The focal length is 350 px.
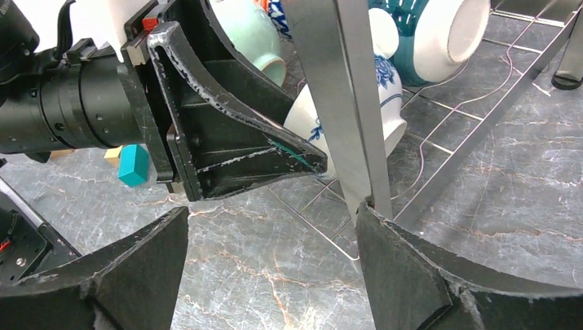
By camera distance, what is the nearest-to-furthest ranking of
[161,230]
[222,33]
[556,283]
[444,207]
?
[161,230] → [222,33] → [556,283] → [444,207]

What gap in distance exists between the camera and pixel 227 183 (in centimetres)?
21.1

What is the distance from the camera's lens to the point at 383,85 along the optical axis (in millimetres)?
242

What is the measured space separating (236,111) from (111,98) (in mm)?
70

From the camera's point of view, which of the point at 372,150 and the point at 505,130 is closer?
the point at 372,150

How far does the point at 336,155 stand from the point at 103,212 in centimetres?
40.4

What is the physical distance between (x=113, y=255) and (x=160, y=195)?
350 mm

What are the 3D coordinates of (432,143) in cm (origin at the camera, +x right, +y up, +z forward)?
(13.5, 2.1, 34.5)

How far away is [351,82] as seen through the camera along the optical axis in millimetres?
97

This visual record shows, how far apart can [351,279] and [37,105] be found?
0.26 meters

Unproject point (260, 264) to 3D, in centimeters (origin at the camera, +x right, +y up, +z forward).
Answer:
(-2.9, -9.4, 32.9)

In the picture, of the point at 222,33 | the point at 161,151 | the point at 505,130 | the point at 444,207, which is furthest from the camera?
the point at 505,130

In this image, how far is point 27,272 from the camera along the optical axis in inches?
16.18

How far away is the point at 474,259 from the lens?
0.28 metres

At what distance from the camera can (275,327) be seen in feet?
0.96

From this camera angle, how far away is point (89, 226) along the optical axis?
0.43 metres

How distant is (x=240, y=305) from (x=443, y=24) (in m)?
0.28

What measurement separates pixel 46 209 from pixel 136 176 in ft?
0.54

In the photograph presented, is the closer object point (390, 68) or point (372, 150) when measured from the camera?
point (372, 150)

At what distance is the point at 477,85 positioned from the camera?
14.41 inches

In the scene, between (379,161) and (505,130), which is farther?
(505,130)

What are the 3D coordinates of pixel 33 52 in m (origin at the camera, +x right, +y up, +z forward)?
(-0.139, 0.061, 0.183)

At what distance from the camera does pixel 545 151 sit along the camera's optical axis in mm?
307
